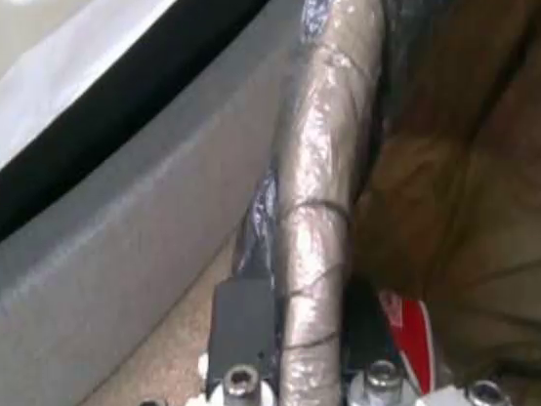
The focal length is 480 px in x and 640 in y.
* **point 62,69 depth:** 28.5 centimetres
* **depth diff point 65,211 - point 11,20:** 15.8 centimetres
* **point 1,131 depth value:** 27.2 centimetres
* **camera-to-point 254,86 distance:** 50.9 centimetres
* **camera-to-point 70,70 distance:** 29.1 centimetres
* **distance camera to point 79,198:** 40.7 centimetres
* **point 254,86 to point 79,198 straight line:** 20.0 centimetres
